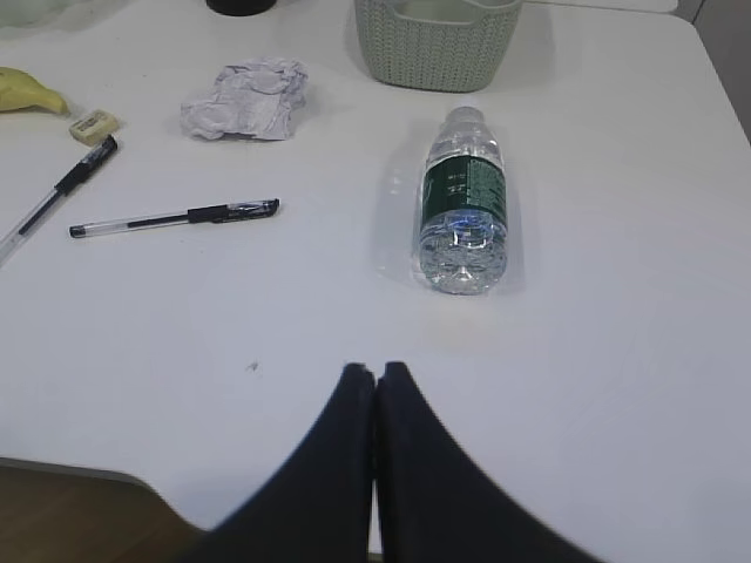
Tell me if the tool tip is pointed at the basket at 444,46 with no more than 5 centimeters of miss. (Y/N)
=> N
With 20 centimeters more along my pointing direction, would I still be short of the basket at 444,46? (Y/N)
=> Y
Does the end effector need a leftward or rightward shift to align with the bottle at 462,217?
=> right
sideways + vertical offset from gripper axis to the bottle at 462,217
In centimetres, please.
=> 6.4 centimeters right, 5.8 centimeters down
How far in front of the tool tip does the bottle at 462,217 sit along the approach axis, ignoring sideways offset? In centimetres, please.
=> 25.3 centimeters
